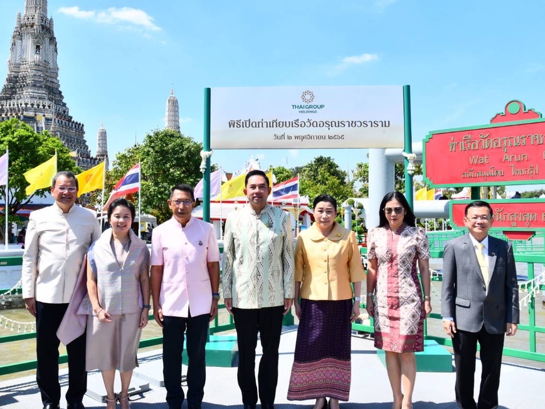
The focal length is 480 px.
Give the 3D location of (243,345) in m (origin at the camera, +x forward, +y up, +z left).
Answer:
(3.48, -1.01, 0.21)

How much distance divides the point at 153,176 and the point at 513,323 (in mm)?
30815

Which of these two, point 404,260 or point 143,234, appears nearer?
point 404,260

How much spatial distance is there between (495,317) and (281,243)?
58.6 inches

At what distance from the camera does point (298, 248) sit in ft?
11.8

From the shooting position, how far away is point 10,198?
2465 centimetres

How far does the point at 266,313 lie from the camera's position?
137 inches

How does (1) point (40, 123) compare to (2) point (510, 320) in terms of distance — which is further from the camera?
(1) point (40, 123)

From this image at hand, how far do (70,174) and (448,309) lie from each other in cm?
289

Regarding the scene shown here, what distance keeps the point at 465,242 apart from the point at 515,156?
2.26m

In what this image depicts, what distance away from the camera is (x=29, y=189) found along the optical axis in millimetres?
13861

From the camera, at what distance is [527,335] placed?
10.1 m

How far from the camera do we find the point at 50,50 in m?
61.3

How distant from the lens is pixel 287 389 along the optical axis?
413 cm

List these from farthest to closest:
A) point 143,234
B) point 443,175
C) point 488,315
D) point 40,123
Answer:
point 40,123 > point 143,234 > point 443,175 > point 488,315

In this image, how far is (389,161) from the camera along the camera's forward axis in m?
5.99

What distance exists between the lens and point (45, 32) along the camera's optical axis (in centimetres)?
6091

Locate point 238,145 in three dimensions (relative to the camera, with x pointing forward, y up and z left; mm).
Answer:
(5172, 633, 368)

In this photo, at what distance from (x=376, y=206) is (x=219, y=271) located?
9.51 ft

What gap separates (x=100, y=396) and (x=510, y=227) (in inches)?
170

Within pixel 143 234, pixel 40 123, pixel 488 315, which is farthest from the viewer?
pixel 40 123

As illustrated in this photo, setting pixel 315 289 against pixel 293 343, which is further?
pixel 293 343

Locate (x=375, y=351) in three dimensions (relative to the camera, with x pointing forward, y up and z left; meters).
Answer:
(5.39, -1.59, -1.10)
